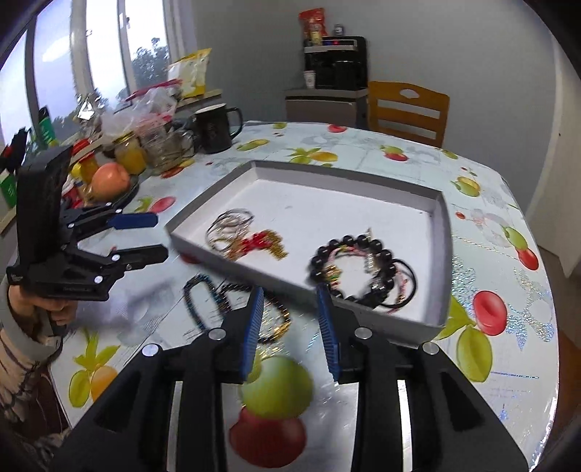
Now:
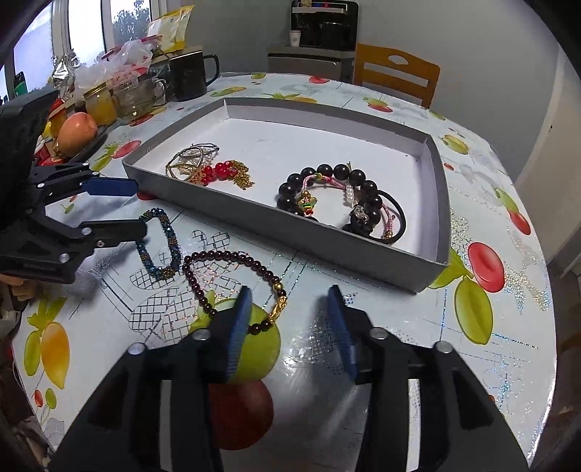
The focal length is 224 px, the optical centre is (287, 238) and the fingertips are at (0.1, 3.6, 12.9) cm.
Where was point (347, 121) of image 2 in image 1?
[366, 184]
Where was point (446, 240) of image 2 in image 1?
[446, 305]
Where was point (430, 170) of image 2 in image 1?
[440, 230]
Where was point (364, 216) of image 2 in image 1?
[380, 287]
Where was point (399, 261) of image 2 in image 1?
[407, 328]
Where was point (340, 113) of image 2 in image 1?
[360, 177]
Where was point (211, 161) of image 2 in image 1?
[247, 230]
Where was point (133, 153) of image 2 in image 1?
[172, 216]
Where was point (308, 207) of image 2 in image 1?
[334, 279]
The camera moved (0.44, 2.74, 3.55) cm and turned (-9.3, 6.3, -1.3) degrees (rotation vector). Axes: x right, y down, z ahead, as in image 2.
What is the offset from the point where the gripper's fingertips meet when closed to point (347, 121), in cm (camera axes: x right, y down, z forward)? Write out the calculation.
Same point in image 1: (366, 184)
Lens distortion: too large to triangulate
Depth ≈ 23.9 cm
Right of the camera ≈ 7.3 cm
Down from the camera ≈ -14.2 cm
Offset = (right, down, depth) − fingertips = (7.3, -14.2, 23.9) − (0.1, 3.6, 12.9) = (7.2, -17.8, 11.0) cm
Between the fingers? no
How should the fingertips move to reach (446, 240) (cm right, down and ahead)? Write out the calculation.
Same point in image 1: (446, 305)
Lens distortion: too large to triangulate
Depth ≈ 11.2 cm
Right of the camera ≈ 9.7 cm
Down from the camera ≈ 0.1 cm
Offset = (right, down, depth) − fingertips = (9.7, 0.1, 11.2) − (0.1, 3.6, 12.9) = (9.6, -3.5, -1.7) cm
Between the fingers? no
